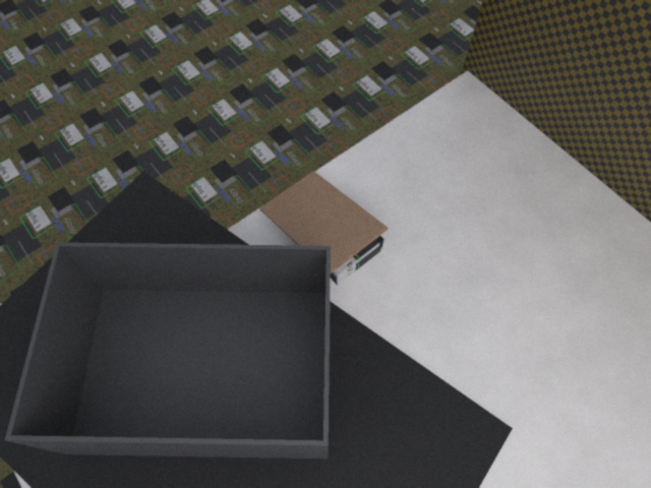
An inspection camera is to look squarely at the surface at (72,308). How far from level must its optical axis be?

0 degrees

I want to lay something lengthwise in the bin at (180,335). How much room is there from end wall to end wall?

30.1 cm

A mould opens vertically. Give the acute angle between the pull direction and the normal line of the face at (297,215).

16 degrees

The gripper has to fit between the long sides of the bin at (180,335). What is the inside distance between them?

20.3 cm

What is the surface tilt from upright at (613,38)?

0 degrees

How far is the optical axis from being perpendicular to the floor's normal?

64 degrees

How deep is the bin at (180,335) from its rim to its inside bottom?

13.5 cm

